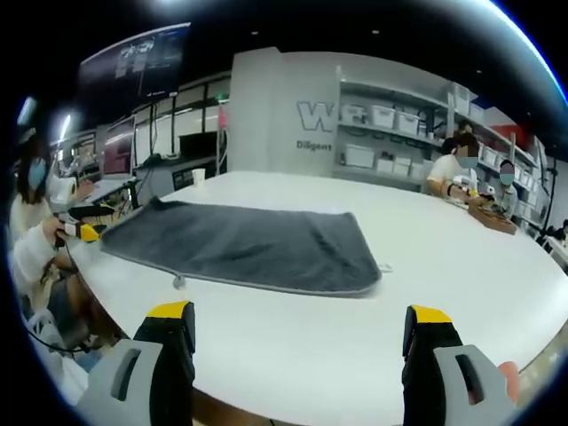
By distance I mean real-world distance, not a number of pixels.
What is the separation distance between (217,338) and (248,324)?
0.156ft

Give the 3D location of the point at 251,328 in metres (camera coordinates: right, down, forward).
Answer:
(-0.057, 0.143, 0.216)

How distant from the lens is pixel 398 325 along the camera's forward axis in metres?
0.218

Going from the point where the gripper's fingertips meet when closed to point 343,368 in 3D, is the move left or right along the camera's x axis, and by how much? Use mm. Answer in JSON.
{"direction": "right", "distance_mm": 45}

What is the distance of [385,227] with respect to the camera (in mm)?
536

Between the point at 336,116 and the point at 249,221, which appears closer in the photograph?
the point at 249,221

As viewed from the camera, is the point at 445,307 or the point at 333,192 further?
the point at 333,192

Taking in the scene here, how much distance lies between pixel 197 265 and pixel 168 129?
15.660 ft

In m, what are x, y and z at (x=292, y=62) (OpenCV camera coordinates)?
(-0.037, -2.480, 2.146)

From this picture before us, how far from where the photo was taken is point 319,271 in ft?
1.090

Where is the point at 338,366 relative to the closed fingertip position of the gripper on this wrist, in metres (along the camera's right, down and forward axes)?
(0.040, 0.116, 0.041)

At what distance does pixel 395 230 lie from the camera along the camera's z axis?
1.711 ft

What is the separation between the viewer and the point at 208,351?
17.3cm

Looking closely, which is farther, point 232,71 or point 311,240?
point 232,71

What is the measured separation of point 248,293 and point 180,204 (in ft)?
1.677

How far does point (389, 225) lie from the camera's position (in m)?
0.548

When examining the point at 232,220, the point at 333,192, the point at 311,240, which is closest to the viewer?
the point at 311,240

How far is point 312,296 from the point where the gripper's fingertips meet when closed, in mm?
166

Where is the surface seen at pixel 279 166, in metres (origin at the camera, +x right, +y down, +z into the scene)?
(-0.248, -0.876, 2.893)

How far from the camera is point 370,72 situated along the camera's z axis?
6.586 feet

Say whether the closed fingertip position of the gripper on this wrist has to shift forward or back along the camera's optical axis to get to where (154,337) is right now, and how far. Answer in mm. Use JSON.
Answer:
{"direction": "back", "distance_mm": 65}

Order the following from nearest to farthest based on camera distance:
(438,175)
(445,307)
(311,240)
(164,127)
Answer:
(445,307), (311,240), (438,175), (164,127)

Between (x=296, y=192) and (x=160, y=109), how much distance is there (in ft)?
16.190

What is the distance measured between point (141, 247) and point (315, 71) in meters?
3.069

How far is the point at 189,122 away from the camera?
10.643 feet

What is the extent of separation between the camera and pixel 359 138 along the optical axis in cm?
247.1

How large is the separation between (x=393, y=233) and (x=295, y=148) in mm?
2544
